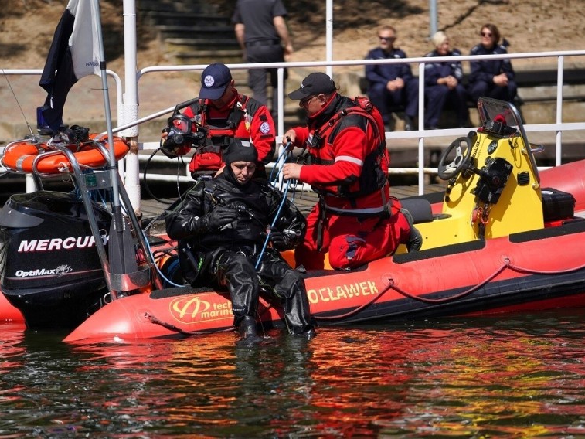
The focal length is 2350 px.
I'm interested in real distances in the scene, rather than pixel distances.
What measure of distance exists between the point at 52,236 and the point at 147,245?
76 cm

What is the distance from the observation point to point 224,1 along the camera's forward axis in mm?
31842

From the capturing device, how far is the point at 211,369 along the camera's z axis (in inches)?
535

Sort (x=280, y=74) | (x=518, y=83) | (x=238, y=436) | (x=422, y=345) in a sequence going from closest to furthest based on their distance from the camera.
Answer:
(x=238, y=436), (x=422, y=345), (x=280, y=74), (x=518, y=83)

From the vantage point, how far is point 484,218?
17.1 meters

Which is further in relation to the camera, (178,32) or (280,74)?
(178,32)

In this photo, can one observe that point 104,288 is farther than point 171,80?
No

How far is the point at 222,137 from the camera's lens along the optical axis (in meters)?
16.5

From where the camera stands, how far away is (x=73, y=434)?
37.5ft

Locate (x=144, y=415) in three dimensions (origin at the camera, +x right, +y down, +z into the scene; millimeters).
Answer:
(-749, 994, 11952)

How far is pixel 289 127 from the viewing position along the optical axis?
2527 cm

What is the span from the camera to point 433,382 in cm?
1292

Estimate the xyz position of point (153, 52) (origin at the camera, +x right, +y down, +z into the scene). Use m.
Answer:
(-1.76, -2.12, 29.87)

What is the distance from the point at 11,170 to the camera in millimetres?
15543

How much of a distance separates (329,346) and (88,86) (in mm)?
14655

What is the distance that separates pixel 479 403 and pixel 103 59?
457 cm

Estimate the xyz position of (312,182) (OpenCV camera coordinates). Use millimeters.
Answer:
(131, -244, 15360)

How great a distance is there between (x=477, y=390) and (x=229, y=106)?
441cm

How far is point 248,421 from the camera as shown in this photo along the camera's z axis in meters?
11.7

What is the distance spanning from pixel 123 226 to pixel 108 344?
923 mm

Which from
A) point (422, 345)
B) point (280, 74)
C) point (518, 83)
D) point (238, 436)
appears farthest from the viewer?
point (518, 83)

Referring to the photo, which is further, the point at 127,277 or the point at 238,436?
the point at 127,277

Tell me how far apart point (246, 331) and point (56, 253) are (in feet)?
4.77
